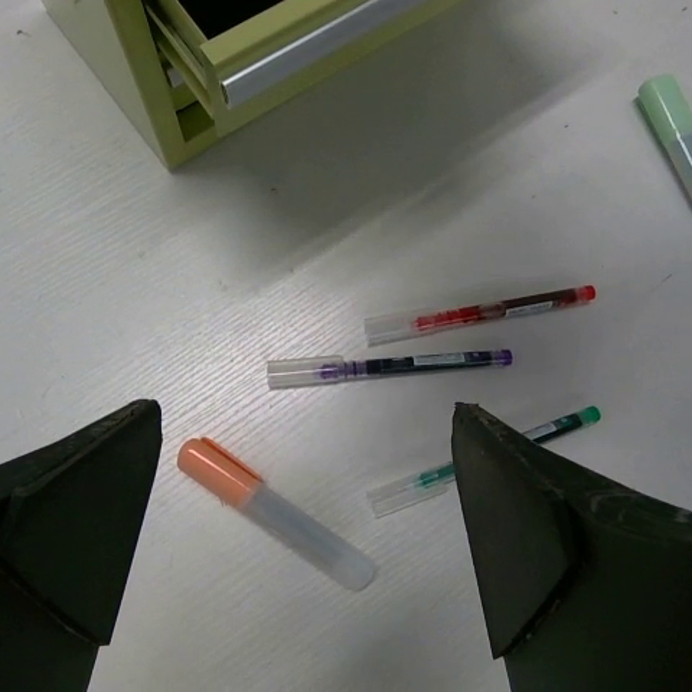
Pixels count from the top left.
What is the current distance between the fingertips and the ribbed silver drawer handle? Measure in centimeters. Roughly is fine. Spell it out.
Fourteen centimetres.

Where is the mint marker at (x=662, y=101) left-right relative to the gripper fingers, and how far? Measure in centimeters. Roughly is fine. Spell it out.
Twenty-two centimetres right.

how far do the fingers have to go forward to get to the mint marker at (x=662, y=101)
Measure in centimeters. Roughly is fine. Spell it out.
Twenty-eight centimetres.

